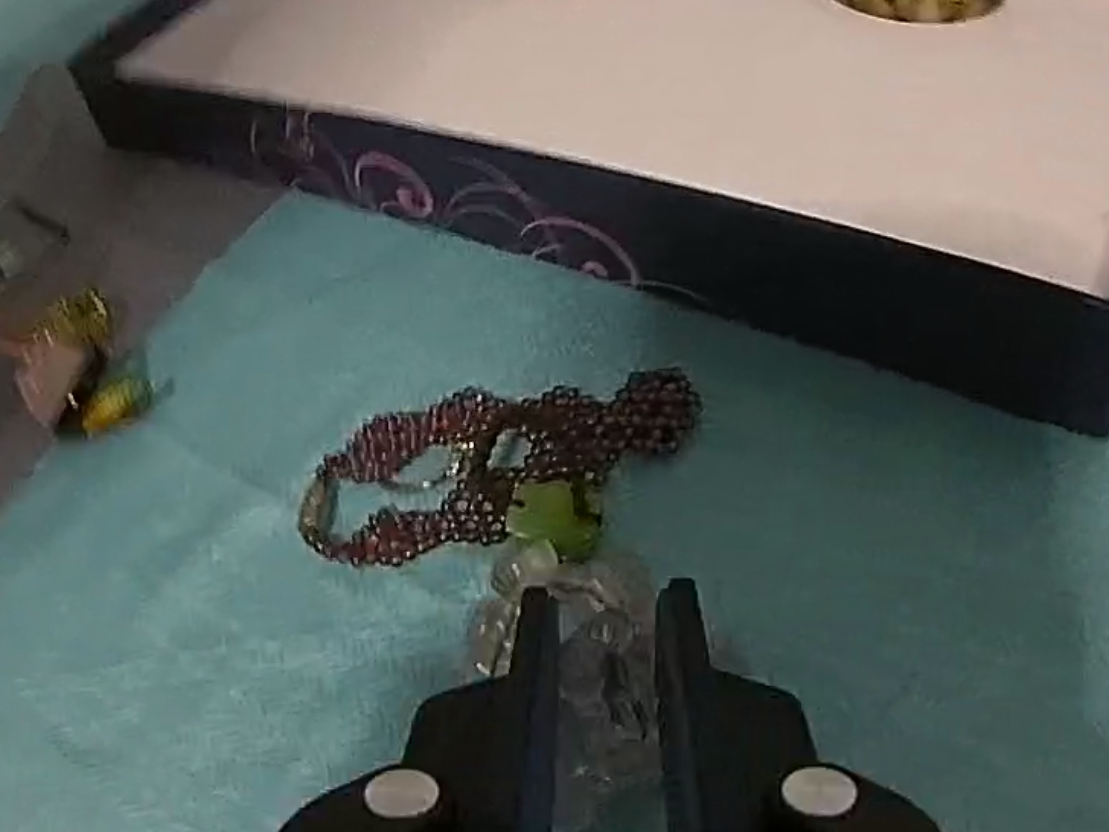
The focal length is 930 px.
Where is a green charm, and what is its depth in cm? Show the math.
Pixel: (547, 512)
Opposite edges: (508, 521), (600, 521)
Apparent span = 600 - 508 = 92 px
Actual span: about 1.5 cm
Depth = focal length * actual span / apparent span = 930 * 1.5 / 92 = 15.2 cm
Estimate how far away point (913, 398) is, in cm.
15.8
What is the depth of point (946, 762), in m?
0.118
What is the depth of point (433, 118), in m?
0.237
